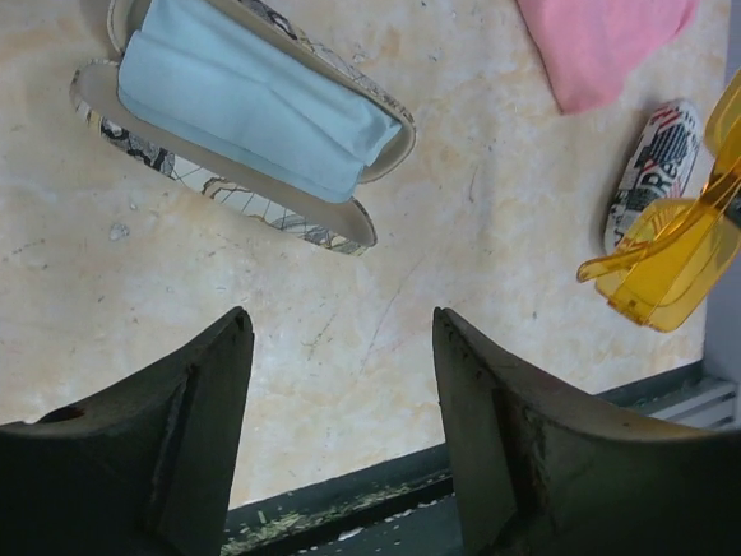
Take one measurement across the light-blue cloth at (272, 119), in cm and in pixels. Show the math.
True span ≈ 13.2 cm
Edge pixels: (134, 34), (359, 174)
Apparent span = sqrt((359 - 134)^2 + (174 - 34)^2) = 265 px
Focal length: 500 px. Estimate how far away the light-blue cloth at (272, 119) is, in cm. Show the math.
Depth = focal length * true span / apparent span = 500 * 13.2 / 265 = 24.9 cm
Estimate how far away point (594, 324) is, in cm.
44.4
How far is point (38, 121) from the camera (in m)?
0.223
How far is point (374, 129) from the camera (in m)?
0.264
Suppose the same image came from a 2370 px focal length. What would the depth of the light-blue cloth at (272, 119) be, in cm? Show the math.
Depth = focal length * true span / apparent span = 2370 * 13.2 / 265 = 118.1 cm
